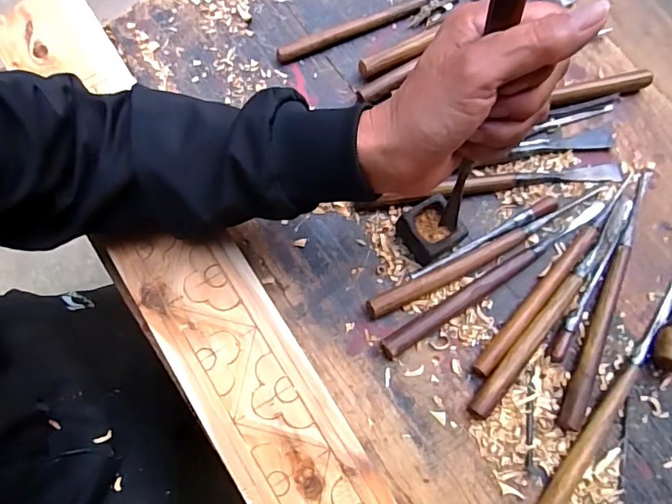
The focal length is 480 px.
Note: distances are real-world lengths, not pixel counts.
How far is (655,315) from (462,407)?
194 millimetres

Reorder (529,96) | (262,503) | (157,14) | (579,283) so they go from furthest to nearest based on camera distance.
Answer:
(157,14) → (579,283) → (262,503) → (529,96)

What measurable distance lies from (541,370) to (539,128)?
0.232m

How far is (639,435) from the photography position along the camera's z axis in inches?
16.14

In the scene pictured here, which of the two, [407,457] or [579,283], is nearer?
[407,457]

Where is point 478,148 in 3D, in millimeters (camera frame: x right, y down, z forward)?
(90, -65, 318)

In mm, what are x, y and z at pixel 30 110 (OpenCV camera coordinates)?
(-185, -85, 287)

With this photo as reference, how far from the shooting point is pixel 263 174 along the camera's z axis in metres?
0.319

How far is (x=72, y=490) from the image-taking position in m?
0.401

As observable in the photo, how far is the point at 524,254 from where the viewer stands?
0.441m

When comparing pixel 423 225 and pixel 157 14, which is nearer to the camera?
pixel 423 225

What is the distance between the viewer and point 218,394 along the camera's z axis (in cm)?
37.5

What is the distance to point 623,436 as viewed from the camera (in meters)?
0.408

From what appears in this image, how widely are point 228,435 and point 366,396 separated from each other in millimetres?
119

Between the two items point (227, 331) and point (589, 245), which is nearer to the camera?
point (227, 331)

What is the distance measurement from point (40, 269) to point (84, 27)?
0.556 meters

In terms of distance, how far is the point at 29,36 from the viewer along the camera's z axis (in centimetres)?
47.3

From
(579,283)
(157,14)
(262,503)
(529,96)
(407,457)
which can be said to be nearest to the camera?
(529,96)

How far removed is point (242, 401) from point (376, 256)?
17.6 centimetres

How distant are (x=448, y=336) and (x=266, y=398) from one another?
167 millimetres

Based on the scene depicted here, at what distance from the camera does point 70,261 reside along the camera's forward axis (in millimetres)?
887

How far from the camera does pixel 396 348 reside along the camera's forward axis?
0.402 m

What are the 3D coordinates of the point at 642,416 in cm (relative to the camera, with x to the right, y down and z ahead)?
(25.9, 14.1, 41.5)
